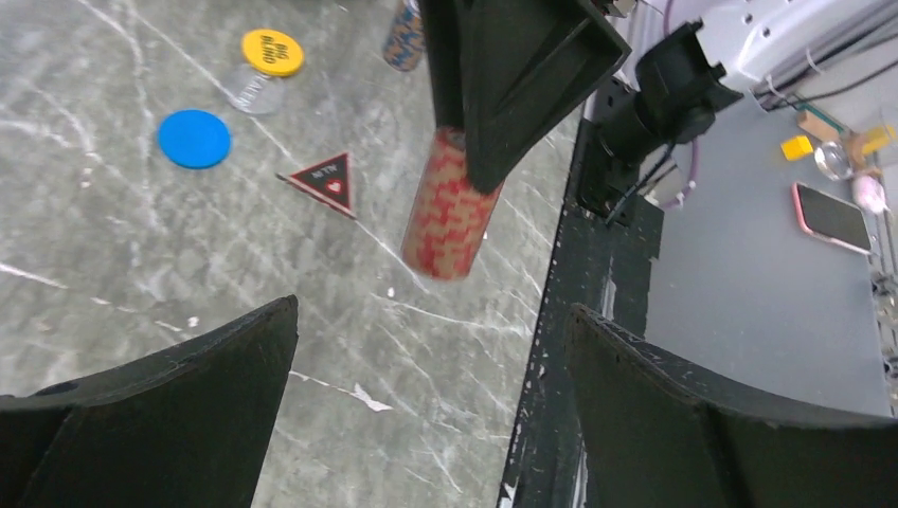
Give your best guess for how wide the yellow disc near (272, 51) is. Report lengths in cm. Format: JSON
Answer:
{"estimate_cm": 5.0}
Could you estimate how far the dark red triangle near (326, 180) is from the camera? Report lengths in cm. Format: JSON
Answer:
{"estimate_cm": 37.9}
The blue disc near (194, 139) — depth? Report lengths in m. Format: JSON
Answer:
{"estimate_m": 0.348}
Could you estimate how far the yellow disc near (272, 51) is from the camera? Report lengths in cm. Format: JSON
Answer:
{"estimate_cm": 39.5}
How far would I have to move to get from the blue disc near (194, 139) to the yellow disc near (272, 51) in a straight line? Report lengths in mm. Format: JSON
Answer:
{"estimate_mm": 109}
